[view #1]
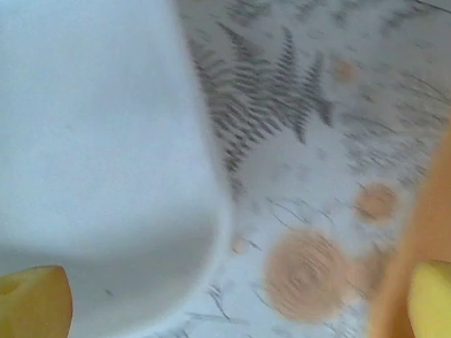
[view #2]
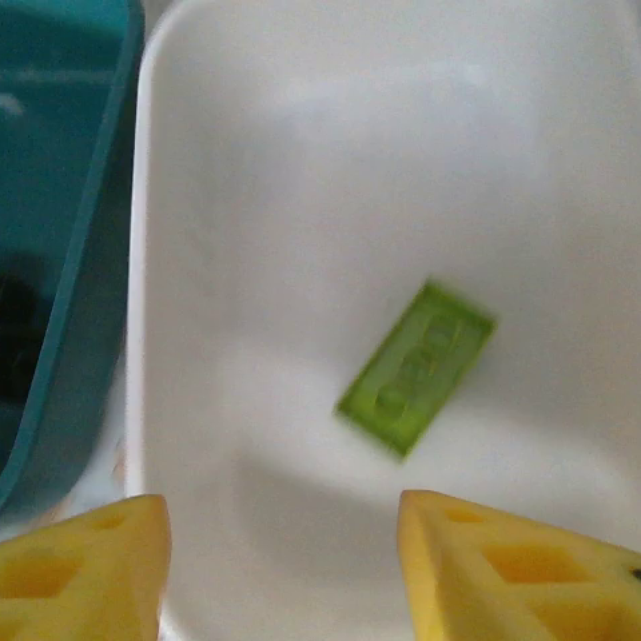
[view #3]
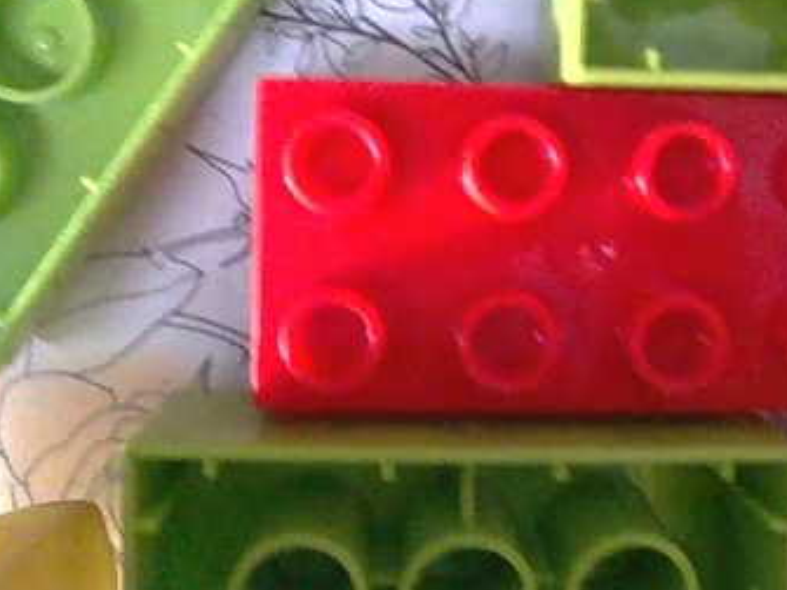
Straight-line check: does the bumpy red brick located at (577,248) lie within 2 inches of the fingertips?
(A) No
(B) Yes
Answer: (B)
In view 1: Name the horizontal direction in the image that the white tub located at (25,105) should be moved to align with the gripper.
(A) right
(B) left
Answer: (A)
